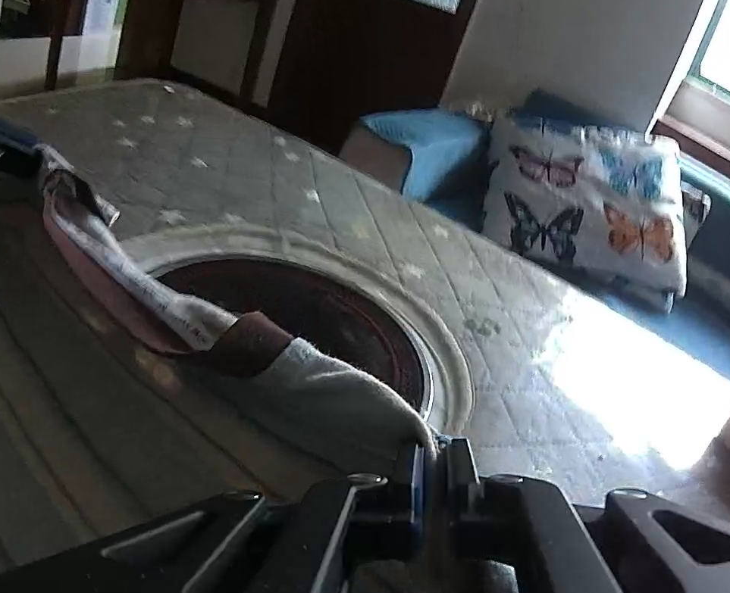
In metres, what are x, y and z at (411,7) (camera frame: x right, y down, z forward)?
(0.172, -1.271, 2.233)

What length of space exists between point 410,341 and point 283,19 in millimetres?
2446

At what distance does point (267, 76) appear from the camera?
2.596 metres

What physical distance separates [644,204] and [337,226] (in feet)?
3.967

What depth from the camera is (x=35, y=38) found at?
11.076 feet

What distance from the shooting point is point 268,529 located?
0.273ft

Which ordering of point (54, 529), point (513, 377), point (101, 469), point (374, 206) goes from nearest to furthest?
point (54, 529), point (101, 469), point (513, 377), point (374, 206)

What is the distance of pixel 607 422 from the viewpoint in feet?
1.389

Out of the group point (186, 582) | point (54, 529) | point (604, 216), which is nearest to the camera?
point (186, 582)

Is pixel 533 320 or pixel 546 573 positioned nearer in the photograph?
pixel 546 573

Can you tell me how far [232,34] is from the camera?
2578 mm

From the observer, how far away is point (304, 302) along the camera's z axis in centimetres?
45.8

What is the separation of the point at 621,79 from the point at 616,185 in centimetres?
55.2

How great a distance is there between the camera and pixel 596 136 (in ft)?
5.154

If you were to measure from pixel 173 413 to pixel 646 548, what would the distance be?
30.3 centimetres

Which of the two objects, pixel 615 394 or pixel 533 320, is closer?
pixel 615 394

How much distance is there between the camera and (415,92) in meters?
2.284

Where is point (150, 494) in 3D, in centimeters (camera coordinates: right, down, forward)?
(-11.6, 10.2, 27.0)

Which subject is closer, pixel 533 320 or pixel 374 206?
pixel 533 320

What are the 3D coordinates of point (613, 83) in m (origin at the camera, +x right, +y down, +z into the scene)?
(0.859, -0.768, 1.754)

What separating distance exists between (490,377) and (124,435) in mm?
276

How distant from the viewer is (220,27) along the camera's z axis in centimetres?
260.2

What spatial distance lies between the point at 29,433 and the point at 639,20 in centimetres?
206.0
